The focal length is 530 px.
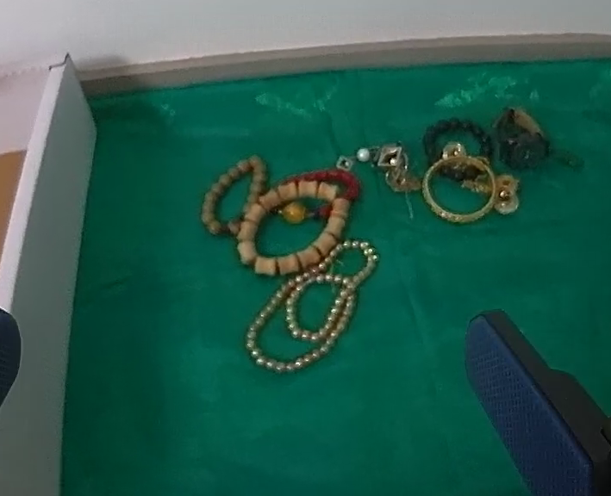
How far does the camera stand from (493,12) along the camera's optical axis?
49.4 cm

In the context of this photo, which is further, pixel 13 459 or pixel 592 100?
pixel 592 100

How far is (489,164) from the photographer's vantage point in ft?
1.526

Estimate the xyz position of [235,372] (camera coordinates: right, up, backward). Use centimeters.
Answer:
(-4.8, -9.1, -37.6)

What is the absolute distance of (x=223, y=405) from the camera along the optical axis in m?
0.363

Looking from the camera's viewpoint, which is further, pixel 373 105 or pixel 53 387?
pixel 373 105

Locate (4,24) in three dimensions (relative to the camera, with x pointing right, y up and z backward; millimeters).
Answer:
(-296, 214, -431)

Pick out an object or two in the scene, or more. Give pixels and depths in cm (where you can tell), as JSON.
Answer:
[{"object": "gold bangle", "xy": [458, 191]}, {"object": "wooden bead bracelet", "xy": [292, 234]}, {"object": "red bead bracelet", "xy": [352, 185]}, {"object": "pearl strand", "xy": [314, 307]}, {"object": "green cloth", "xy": [503, 282], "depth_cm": 40.9}]

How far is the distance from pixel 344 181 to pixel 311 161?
0.038 metres

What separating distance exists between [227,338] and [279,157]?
18.0 centimetres

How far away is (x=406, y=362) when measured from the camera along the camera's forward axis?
377mm

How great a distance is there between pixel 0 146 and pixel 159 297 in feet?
0.848

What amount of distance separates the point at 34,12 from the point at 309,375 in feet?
1.355

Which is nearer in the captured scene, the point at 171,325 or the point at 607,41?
the point at 171,325

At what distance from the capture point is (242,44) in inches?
19.59

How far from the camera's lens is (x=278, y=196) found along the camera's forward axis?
44.3 centimetres

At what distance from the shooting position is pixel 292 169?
47.6cm

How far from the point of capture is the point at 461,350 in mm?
379
